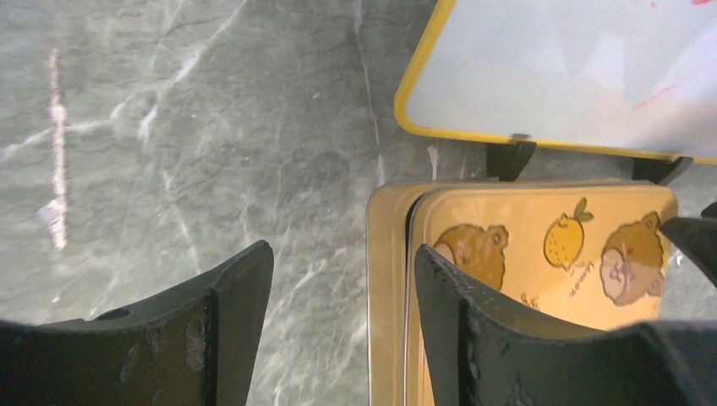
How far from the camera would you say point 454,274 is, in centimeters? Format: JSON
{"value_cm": 10.5}
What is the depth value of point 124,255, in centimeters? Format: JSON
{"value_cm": 20.7}
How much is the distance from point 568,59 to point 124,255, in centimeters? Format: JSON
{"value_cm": 26.5}
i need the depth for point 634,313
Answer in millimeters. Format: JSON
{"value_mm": 239}
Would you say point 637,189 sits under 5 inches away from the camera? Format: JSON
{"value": false}
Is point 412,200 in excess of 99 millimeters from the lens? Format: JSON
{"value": true}
